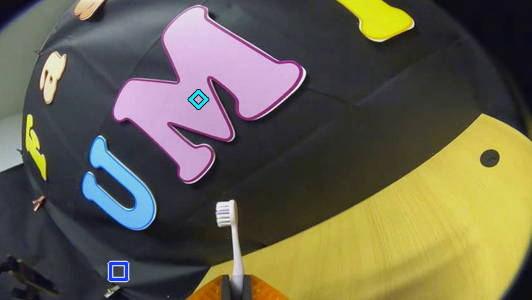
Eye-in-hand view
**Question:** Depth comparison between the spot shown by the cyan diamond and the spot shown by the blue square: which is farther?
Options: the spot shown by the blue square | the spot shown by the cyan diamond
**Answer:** the spot shown by the blue square

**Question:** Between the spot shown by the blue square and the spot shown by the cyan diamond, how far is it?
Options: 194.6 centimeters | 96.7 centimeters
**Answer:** 96.7 centimeters

